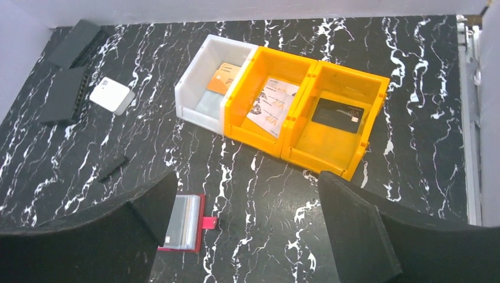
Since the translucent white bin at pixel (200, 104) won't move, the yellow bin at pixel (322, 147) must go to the left in the image to meet it.
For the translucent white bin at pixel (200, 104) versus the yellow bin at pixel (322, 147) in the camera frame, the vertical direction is up.
